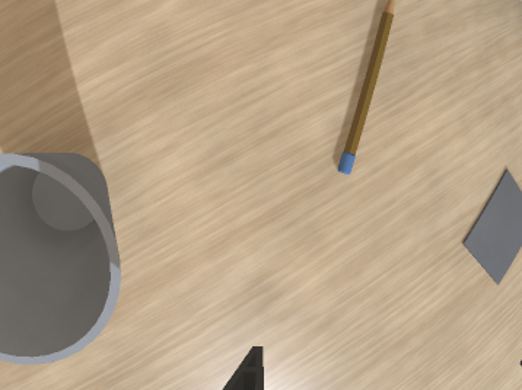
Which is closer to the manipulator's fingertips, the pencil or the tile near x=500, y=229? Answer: pencil
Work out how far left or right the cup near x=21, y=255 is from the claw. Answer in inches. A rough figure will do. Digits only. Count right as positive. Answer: -6
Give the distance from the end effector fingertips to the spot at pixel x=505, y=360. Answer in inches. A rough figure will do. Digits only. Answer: 14
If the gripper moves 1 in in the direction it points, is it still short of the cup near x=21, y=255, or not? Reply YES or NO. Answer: YES
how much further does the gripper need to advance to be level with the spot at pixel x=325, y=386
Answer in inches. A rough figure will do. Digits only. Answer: 5
